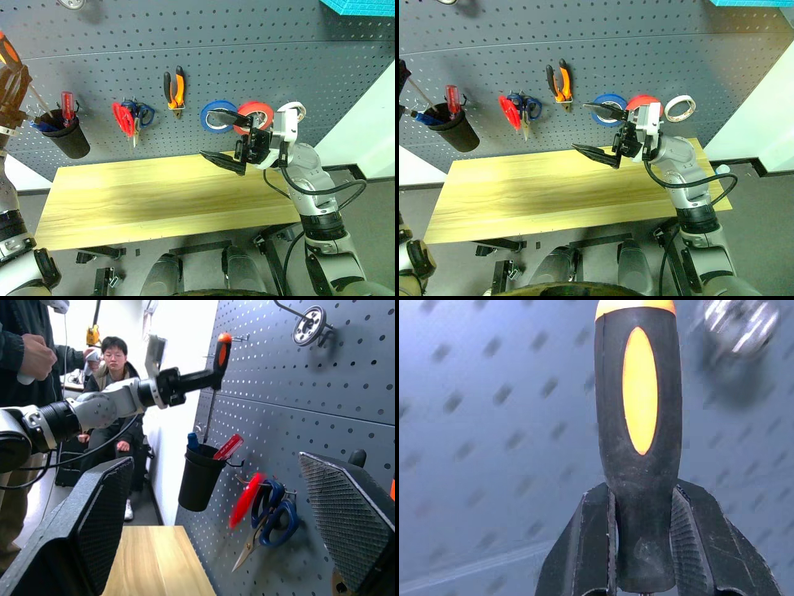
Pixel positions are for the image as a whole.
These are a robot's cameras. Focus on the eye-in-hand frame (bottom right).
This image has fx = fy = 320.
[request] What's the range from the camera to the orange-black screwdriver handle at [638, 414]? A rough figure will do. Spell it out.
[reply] Eighty-five millimetres
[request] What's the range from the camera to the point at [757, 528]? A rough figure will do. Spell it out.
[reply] Two hundred sixteen millimetres
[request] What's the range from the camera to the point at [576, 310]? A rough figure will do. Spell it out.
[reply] One hundred eighty-eight millimetres
